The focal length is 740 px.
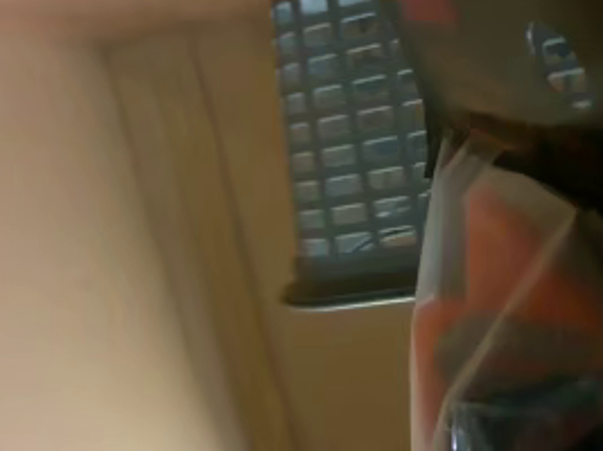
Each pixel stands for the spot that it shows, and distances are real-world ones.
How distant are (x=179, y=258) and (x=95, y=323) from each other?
19.0cm

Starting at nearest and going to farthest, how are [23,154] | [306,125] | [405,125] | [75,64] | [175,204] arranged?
[405,125] → [306,125] → [23,154] → [75,64] → [175,204]

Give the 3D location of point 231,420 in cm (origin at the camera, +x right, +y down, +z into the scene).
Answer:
(-9.6, 28.1, 108.1)

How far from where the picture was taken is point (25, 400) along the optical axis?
0.74 metres

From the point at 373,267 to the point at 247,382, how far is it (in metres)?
0.55

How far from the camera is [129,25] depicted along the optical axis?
33.85 inches

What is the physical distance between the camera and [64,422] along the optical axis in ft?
2.58

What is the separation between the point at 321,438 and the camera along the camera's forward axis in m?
1.06

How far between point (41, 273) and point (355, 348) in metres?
0.42

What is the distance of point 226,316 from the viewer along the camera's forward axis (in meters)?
1.05

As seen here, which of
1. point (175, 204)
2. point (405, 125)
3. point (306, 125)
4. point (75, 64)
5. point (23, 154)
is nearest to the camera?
point (405, 125)

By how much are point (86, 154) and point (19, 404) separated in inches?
12.03

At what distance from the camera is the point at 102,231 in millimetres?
918

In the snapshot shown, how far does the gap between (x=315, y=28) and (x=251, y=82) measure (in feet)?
1.27

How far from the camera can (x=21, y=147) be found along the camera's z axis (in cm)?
80.7

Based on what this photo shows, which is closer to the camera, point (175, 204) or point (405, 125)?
point (405, 125)

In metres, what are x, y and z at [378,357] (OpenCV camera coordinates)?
(0.109, 0.185, 1.023)

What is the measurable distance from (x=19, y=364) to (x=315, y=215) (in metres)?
0.34

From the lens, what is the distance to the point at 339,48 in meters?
0.56

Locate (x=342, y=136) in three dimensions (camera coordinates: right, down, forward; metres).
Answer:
(0.033, -0.067, 0.571)

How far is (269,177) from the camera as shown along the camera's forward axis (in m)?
0.99

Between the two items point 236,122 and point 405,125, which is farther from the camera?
point 236,122
